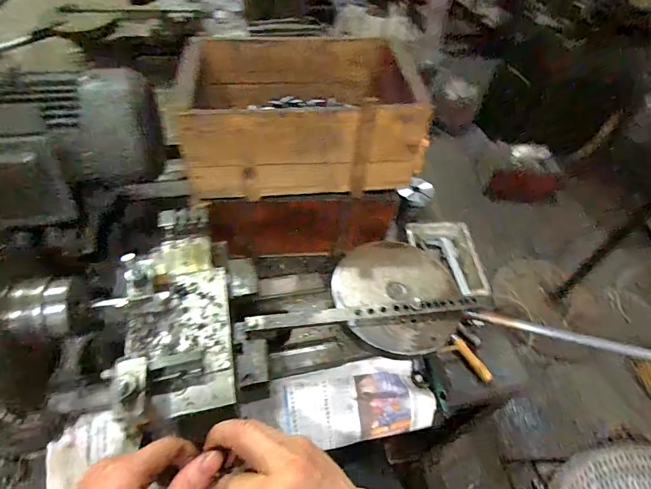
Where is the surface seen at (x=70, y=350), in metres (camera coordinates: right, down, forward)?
(-0.346, 0.144, 0.519)

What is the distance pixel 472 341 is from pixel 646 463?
0.323m

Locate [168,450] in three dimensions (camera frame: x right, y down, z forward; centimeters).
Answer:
(-10.9, 14.3, 26.6)

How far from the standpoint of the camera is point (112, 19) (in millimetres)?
1133

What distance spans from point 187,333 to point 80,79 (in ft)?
1.574

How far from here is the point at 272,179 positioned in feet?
1.954

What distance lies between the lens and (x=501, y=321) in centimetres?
57.1

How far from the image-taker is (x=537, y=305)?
173.3cm

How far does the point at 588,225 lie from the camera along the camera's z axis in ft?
5.281

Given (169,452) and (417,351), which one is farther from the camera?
(417,351)

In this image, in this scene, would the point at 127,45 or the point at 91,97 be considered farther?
the point at 127,45

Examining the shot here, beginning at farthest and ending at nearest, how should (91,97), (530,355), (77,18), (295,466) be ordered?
(530,355) → (77,18) → (91,97) → (295,466)

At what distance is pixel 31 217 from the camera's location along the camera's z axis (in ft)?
1.962

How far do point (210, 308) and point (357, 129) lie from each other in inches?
12.48

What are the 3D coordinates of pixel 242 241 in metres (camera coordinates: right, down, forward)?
(-0.163, -0.006, 0.756)

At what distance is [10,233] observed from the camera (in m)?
0.571

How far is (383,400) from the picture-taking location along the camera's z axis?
57.8 centimetres

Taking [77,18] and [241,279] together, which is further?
[77,18]

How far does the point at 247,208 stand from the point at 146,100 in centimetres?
26.7

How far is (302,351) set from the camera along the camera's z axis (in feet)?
1.714

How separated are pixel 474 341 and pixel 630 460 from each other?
0.976 feet

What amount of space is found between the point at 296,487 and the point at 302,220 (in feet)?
1.787

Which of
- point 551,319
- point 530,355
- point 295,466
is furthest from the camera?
point 551,319
